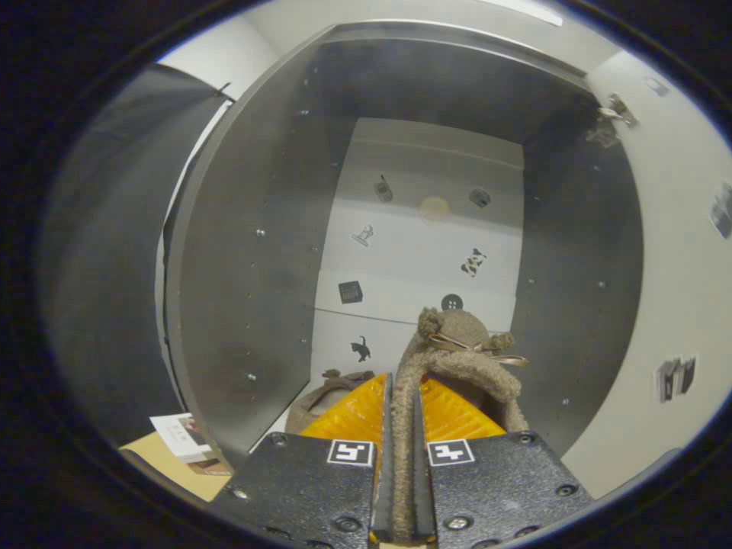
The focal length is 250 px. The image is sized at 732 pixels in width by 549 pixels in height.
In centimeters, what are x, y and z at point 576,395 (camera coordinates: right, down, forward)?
(21.3, 14.7, 15.0)

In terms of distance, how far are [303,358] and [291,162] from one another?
0.320 m

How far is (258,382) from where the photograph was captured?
0.234 metres

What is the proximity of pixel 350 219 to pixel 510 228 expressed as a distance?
275mm

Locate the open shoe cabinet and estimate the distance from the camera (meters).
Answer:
[261,252], 0.230 meters

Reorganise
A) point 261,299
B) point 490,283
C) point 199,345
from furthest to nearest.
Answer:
1. point 490,283
2. point 261,299
3. point 199,345

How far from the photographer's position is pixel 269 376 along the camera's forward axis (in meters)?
0.260

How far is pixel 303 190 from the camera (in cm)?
28.9

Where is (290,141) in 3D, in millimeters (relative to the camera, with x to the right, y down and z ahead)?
(-87, -163, 218)

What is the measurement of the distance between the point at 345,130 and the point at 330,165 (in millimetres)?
96

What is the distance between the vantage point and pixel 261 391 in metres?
0.237

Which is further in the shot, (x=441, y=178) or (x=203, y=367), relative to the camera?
(x=441, y=178)

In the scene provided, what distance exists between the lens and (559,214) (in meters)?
0.256

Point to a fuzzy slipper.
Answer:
(453, 357)

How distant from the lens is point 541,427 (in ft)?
0.590

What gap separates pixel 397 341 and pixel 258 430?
0.265 meters

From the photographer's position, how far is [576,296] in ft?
0.678

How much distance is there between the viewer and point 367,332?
15.10 inches

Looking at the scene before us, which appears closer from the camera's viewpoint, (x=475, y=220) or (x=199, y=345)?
(x=199, y=345)
